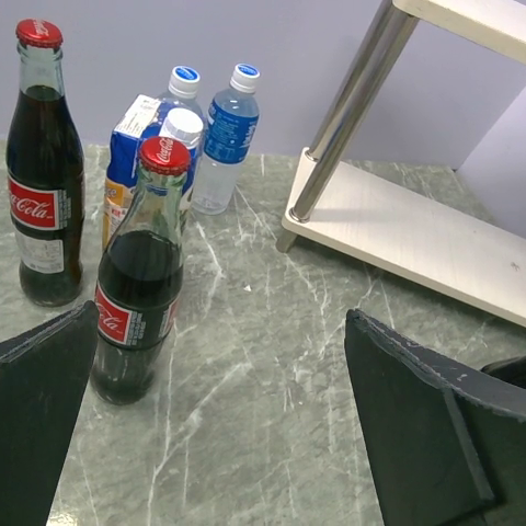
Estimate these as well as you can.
> Scanning the photo bottom row first and moving up, which gets encountered later, the Coca-Cola bottle at (45, 152) or the red cap at (39, 33)?
the red cap
> If my eyes are on the Coca-Cola bottle at (45, 152) and I'm where the camera is, should I glance left or right to spot the dark red-capped cola bottle at (140, 273)?
right
> Sweeping across the image from its right edge, which of the dark red-capped cola bottle at (140, 273) or the red cap at (39, 33) would the gripper draw level with first?
the dark red-capped cola bottle
> If the red cap at (39, 33) were pushed to the right in the image, would it end up nearer the photo's centre?
yes
